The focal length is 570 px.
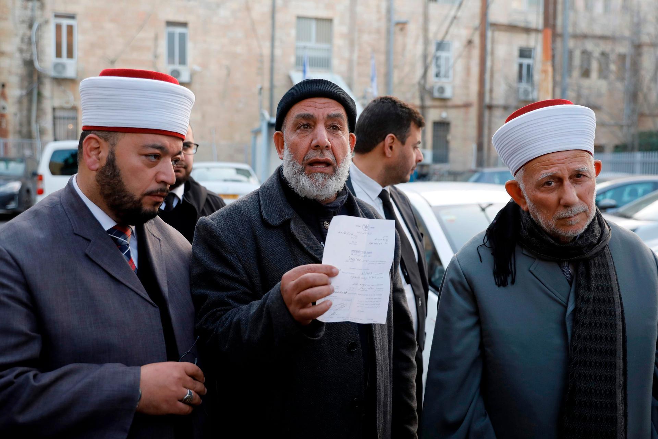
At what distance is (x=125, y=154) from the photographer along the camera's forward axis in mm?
2088

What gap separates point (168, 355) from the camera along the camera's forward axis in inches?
82.7

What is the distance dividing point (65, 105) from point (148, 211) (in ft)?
73.0

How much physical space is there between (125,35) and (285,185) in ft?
72.0

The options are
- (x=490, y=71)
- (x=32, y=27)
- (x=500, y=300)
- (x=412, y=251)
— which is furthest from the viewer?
(x=490, y=71)

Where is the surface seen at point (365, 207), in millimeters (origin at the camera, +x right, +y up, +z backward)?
(181, 61, -2840)

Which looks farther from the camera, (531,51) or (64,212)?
(531,51)

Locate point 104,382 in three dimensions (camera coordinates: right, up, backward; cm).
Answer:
(-71, -52, -181)

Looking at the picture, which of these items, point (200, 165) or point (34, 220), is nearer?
point (34, 220)

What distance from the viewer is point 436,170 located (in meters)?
24.4

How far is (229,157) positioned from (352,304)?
21.6m

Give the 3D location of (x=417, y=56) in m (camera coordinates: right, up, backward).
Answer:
(3.86, 7.12, -24.81)

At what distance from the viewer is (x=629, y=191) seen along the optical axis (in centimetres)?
1082

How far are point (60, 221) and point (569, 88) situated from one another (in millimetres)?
28097

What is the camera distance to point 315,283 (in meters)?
1.88

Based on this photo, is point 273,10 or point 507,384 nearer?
point 507,384

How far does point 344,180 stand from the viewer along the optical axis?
2.52 m

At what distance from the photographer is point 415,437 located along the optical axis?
2.74 meters

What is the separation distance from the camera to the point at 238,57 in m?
23.0

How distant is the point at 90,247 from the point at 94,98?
573 millimetres

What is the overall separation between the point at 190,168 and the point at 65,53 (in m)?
20.4

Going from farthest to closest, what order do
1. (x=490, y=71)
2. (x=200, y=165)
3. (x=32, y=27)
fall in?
(x=490, y=71) > (x=32, y=27) > (x=200, y=165)

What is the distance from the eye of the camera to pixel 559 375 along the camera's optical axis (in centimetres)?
218
